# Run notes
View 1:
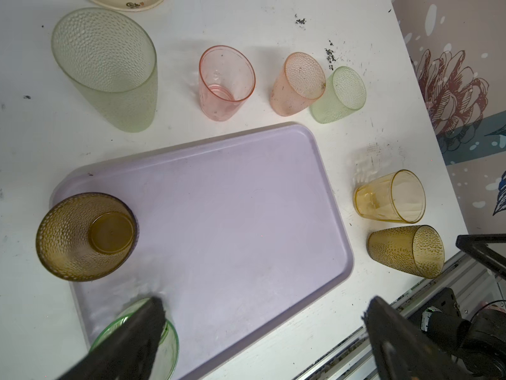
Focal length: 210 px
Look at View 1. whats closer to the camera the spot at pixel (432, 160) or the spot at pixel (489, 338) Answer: The spot at pixel (489, 338).
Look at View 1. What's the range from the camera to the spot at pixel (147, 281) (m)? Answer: 0.277 m.
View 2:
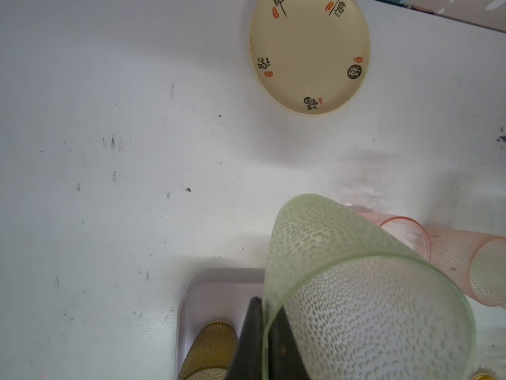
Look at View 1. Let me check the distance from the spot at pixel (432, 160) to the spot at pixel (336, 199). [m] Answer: 0.332 m.
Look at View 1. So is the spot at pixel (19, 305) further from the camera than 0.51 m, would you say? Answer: No.
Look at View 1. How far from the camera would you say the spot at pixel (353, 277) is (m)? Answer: 0.386 m.
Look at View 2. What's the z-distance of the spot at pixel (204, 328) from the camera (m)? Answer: 0.268 m.
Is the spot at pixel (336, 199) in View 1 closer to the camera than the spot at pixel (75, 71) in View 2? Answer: No.
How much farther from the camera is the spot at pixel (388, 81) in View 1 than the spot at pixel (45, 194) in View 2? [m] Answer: 0.248 m.
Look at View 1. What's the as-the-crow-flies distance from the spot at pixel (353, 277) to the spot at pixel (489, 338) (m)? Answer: 0.198 m.
